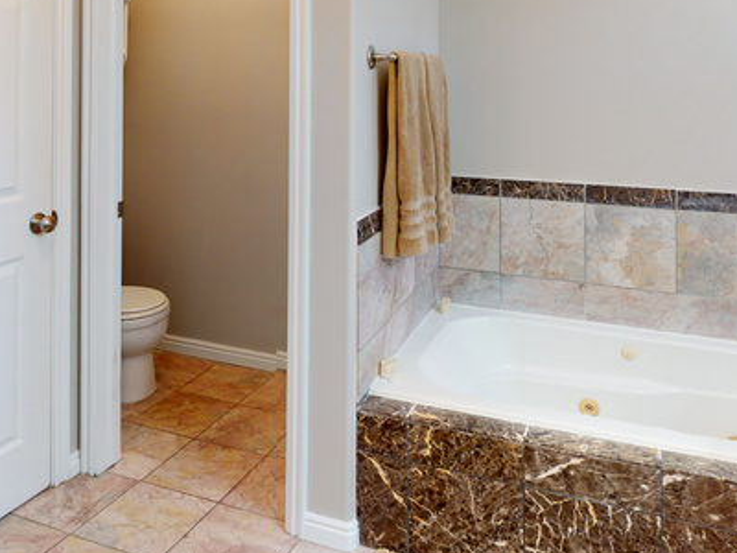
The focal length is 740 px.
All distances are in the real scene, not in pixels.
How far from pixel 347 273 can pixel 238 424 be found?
1.14 meters

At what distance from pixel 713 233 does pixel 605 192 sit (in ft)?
1.21

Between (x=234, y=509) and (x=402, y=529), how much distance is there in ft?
1.73

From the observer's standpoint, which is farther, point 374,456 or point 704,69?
point 704,69

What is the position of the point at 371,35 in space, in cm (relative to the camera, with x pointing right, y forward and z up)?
(0, 205, 69)

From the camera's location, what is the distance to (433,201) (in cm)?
239

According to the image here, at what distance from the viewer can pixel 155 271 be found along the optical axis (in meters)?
3.59

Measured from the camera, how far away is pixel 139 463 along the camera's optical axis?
2.55m

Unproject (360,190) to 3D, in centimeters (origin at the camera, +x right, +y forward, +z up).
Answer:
(-3, 209, 25)

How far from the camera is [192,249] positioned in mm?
3494

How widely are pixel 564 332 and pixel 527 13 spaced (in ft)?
3.82

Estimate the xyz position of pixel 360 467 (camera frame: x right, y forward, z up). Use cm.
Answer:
(-3, 213, -51)

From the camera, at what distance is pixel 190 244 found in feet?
11.5

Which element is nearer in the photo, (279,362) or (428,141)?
(428,141)

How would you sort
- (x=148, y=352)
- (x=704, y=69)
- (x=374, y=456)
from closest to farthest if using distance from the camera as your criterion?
(x=374, y=456)
(x=704, y=69)
(x=148, y=352)

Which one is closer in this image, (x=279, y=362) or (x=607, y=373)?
(x=607, y=373)

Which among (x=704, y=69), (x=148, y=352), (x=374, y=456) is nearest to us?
(x=374, y=456)

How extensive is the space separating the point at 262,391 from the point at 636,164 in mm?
1760

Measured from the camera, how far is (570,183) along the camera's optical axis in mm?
2722

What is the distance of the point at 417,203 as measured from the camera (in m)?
2.22

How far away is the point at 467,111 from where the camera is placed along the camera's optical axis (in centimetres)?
281

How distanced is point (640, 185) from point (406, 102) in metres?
0.99

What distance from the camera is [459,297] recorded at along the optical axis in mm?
2938
